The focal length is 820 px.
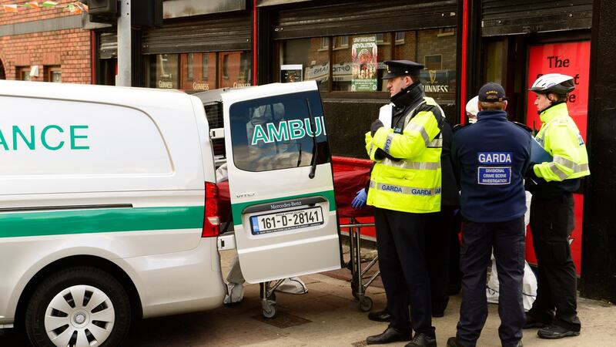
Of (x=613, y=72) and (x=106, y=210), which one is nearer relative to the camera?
(x=106, y=210)

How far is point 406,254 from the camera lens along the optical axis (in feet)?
18.3

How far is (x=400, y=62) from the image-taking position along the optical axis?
5.64 meters

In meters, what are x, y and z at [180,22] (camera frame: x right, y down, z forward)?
(-1.98, -2.33, 12.64)

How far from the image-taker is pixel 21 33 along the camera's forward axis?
15.9 m

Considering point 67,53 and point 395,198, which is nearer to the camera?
point 395,198

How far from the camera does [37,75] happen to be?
50.6 ft

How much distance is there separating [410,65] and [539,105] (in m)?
1.02

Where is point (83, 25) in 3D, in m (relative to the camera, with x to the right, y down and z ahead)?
(-3.88, -2.56, 14.11)

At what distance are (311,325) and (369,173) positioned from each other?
1.28m

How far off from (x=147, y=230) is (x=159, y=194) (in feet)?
0.83

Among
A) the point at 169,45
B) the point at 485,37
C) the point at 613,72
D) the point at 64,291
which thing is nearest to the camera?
the point at 64,291

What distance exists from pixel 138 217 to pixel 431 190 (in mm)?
1979

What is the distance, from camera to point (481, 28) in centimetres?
802

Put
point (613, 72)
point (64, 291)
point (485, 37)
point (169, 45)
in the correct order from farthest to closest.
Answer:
point (169, 45) → point (485, 37) → point (613, 72) → point (64, 291)

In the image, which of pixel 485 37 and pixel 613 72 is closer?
pixel 613 72

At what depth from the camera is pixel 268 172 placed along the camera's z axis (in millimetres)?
5859

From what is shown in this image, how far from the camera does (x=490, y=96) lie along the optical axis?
532 centimetres

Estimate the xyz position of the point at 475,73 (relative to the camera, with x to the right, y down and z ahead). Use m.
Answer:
(1.66, -0.99, 8.07)

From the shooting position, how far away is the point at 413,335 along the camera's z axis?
238 inches

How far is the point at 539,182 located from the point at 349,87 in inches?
175

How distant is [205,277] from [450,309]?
2.24 m

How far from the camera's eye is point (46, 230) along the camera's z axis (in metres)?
5.19
